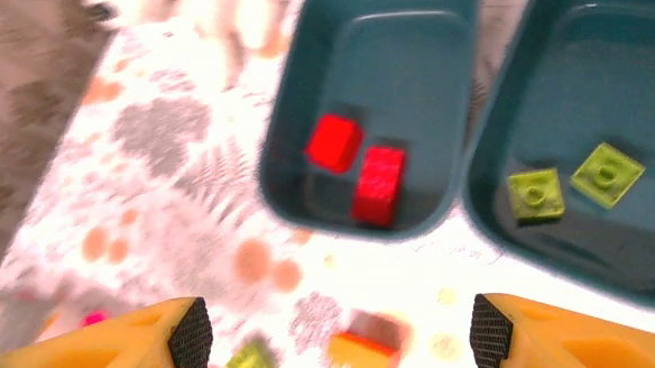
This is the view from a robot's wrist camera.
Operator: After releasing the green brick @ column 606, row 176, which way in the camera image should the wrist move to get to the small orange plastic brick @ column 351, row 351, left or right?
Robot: left
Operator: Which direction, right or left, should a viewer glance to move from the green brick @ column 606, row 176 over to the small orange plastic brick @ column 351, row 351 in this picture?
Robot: left
